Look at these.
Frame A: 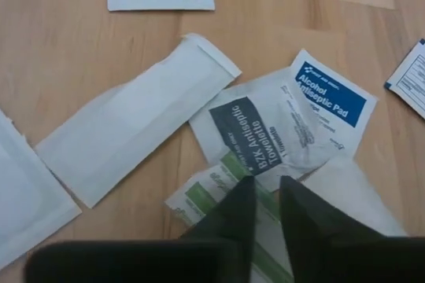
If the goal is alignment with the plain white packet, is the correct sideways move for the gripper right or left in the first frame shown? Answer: left
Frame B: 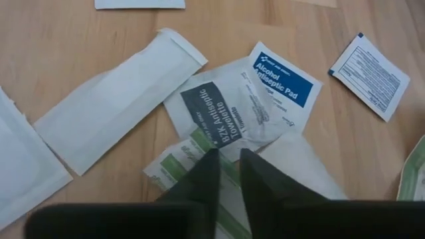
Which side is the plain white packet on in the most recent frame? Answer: left
